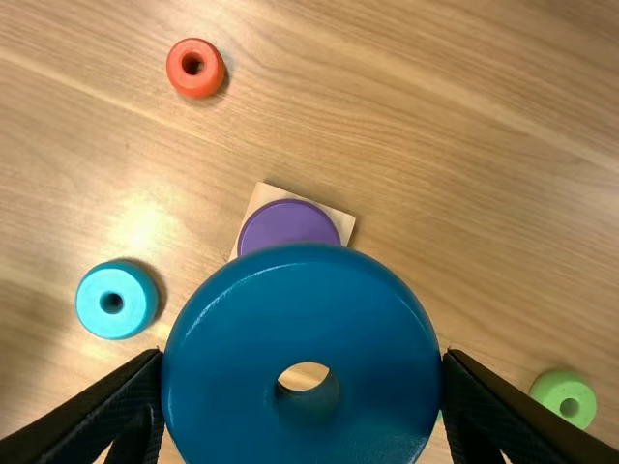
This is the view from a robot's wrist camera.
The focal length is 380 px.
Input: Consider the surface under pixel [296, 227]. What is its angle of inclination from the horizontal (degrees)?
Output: 1 deg.
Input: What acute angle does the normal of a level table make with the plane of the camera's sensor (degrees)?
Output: 84 deg.
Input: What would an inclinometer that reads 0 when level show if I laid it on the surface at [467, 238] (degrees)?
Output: 0 deg.
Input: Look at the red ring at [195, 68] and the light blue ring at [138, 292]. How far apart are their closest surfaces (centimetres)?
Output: 13.8 centimetres.
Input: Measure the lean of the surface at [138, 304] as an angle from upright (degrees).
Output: 88 deg.
